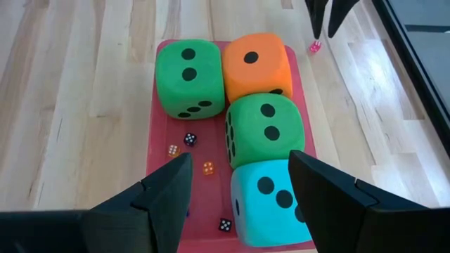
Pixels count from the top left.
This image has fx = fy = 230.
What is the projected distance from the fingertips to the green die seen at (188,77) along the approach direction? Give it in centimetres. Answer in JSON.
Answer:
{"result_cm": 16.8}
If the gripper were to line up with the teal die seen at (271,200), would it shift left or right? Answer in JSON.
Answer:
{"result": "right"}
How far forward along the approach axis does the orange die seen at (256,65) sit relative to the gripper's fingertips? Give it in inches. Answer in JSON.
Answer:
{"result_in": 7.1}
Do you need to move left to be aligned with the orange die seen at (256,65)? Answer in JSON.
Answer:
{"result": false}
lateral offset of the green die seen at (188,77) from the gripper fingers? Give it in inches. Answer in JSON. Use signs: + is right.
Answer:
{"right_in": -2.0}
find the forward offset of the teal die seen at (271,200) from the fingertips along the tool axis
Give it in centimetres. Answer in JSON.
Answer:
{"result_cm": 8.3}
